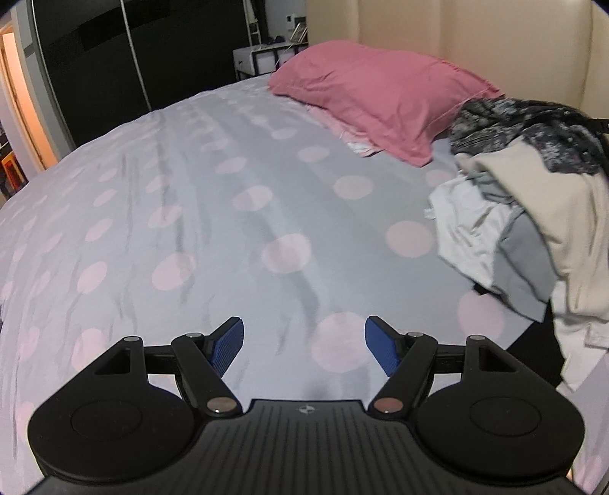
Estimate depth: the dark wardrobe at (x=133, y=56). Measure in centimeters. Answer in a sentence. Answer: The dark wardrobe at (x=133, y=56) is at a depth of 117.9 cm.
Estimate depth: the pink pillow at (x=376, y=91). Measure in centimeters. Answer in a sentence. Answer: The pink pillow at (x=376, y=91) is at a depth of 52.6 cm.
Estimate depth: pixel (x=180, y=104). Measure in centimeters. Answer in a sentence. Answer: Pixel (x=180, y=104) is at a depth of 100.8 cm.
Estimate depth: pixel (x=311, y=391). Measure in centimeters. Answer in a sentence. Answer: Pixel (x=311, y=391) is at a depth of 25.2 cm.
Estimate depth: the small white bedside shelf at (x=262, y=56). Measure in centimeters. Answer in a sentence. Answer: The small white bedside shelf at (x=262, y=56) is at a depth of 119.8 cm.
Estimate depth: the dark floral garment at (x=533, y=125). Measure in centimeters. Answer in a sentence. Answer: The dark floral garment at (x=533, y=125) is at a depth of 29.5 cm.
